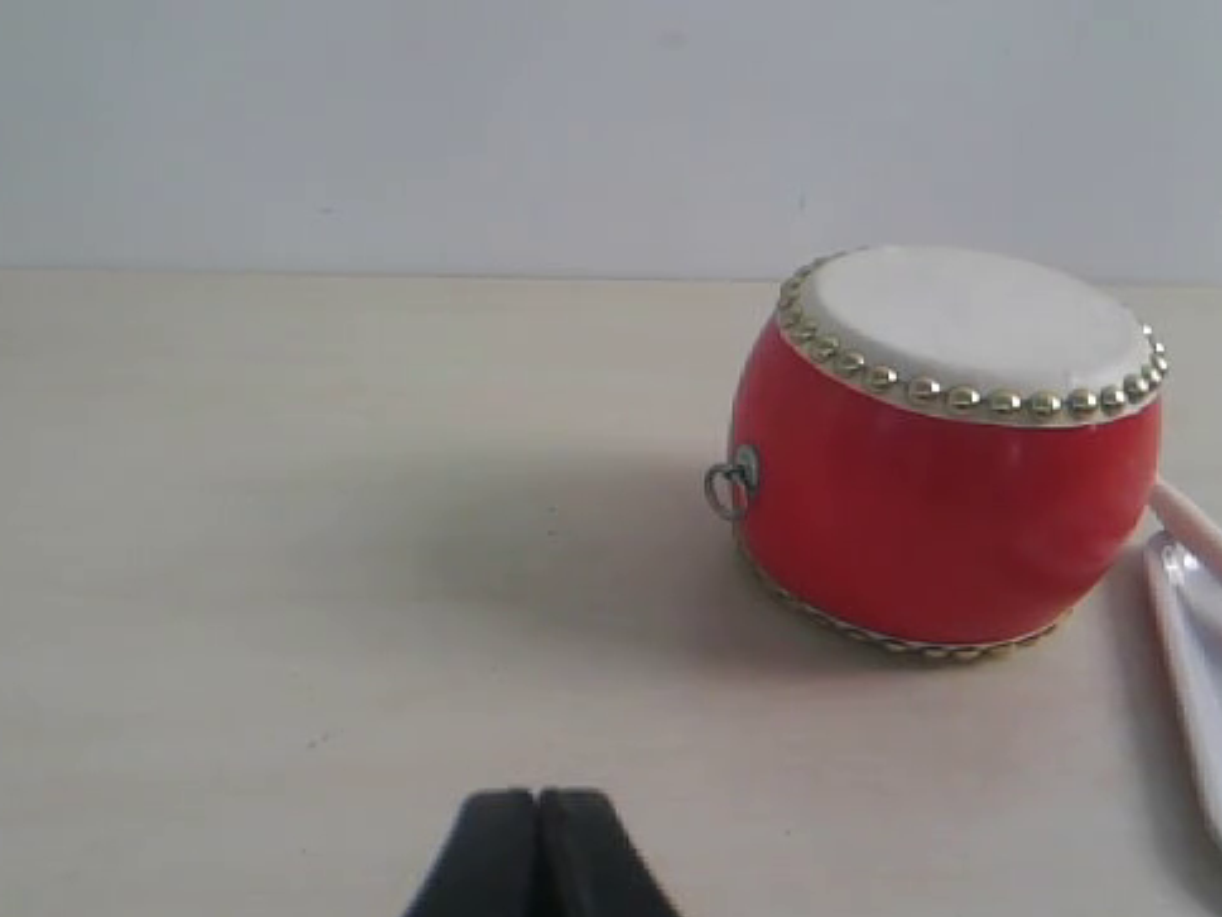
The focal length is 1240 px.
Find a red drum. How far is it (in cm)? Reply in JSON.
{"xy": [935, 478], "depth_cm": 37.7}
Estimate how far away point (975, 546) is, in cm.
38.6
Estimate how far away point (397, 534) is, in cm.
47.1
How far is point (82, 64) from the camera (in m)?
0.60
